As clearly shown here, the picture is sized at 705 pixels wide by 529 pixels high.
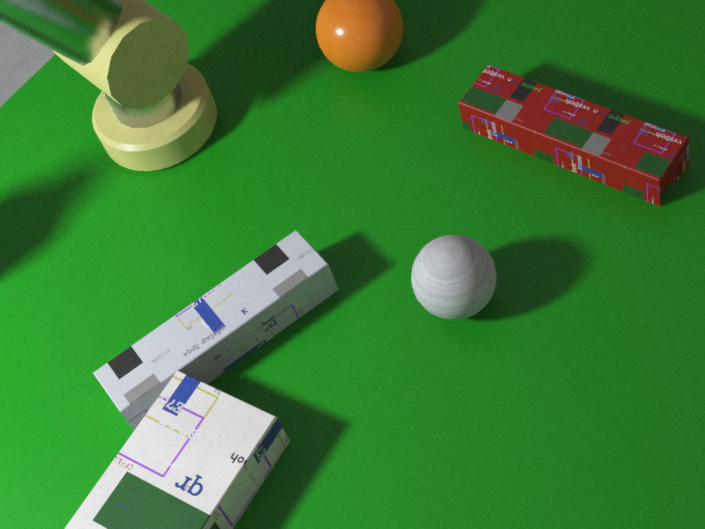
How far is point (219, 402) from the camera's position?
91.4cm

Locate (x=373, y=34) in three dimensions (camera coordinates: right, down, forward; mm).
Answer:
(18, -193, 1073)

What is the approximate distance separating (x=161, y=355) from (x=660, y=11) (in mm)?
515

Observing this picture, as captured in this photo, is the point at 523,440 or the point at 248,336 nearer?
the point at 523,440

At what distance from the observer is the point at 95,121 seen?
1.109 m

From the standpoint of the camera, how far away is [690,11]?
3.557ft

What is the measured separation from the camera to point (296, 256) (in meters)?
0.977

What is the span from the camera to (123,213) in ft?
3.574

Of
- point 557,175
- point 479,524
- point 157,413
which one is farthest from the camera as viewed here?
point 557,175

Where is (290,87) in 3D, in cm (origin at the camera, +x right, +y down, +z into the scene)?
(-5.5, -15.7, 113.2)

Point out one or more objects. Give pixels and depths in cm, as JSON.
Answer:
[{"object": "box", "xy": [220, 325], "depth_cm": 95.5}]

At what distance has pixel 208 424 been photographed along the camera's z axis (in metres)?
0.906

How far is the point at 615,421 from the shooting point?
0.885 metres

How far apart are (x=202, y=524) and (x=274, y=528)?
57 millimetres

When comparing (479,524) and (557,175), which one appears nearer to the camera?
(479,524)

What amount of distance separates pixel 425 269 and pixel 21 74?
1.627 meters

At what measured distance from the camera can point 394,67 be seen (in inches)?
44.06

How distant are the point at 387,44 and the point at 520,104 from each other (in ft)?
0.443
